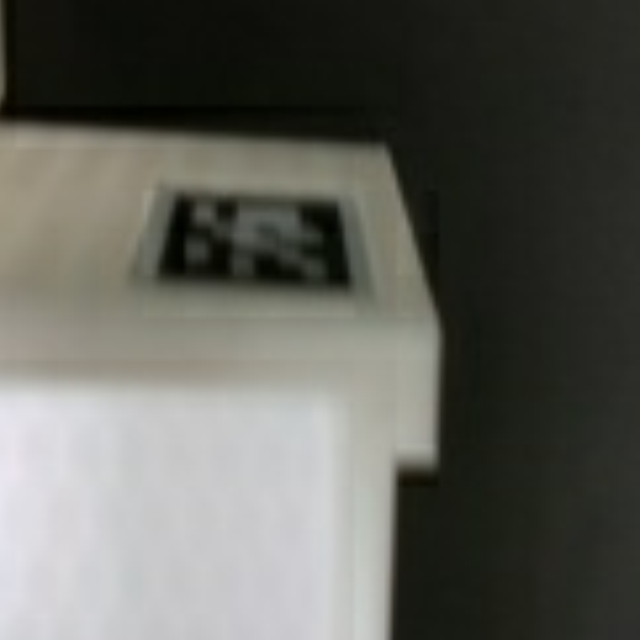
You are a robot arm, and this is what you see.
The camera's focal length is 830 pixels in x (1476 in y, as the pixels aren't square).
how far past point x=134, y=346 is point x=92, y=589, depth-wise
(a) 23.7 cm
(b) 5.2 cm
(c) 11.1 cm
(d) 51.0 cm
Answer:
(b)
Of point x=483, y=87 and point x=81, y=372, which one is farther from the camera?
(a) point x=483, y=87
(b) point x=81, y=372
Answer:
(a)
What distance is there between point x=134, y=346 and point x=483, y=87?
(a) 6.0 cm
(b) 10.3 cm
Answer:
(a)
